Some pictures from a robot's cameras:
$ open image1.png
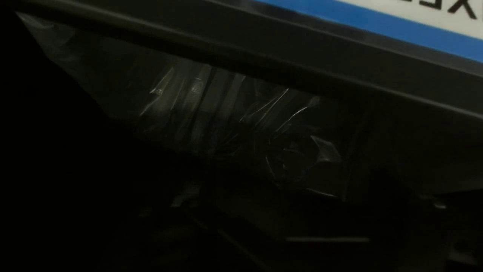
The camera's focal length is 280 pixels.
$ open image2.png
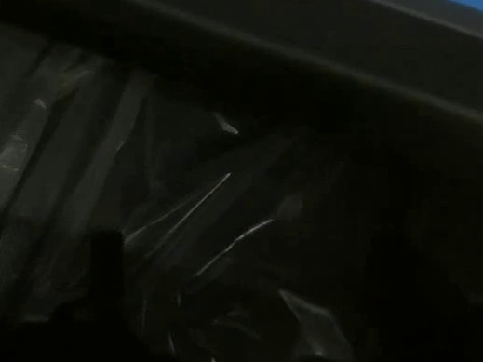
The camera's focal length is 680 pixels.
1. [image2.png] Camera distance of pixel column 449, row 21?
approximately 0.139 m
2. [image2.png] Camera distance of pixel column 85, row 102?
approximately 0.501 m
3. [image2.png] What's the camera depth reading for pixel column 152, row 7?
approximately 0.122 m
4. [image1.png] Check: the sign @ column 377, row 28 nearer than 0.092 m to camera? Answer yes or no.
no
